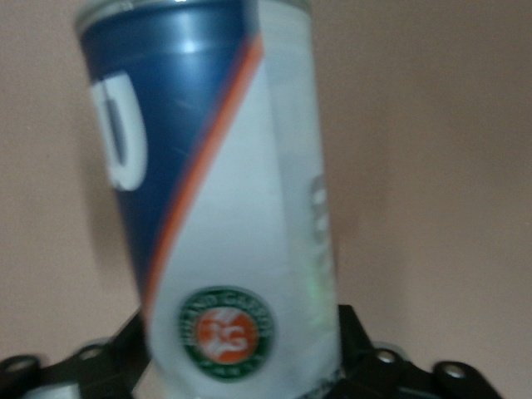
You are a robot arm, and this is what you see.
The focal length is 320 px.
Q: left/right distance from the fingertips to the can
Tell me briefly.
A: The lateral move that lines the hand up with the can is 0.5 cm left.
